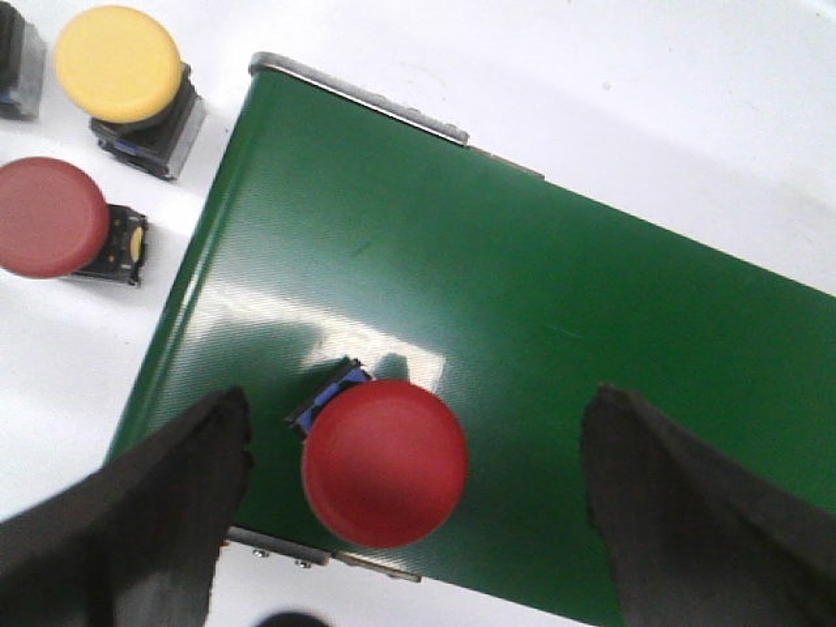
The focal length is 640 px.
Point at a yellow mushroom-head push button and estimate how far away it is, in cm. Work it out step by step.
Pixel: (120, 68)
Edges: (92, 118), (181, 62)
Size in the image = √((181 − 92)² + (118 − 62)²) = 105 px
Physical size ≈ 3.4 cm
Depth = focal length × physical size / size in the image = 640 × 3.4 / 105 = 20.7 cm
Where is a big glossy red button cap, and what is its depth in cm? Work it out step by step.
Pixel: (384, 460)
Edges: (384, 380), (384, 547)
Size in the image = 547 − 380 = 167 px
Physical size ≈ 4.1 cm
Depth = focal length × physical size / size in the image = 640 × 4.1 / 167 = 15.7 cm
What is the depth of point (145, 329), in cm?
27.3
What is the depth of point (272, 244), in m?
0.220
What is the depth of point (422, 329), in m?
0.228
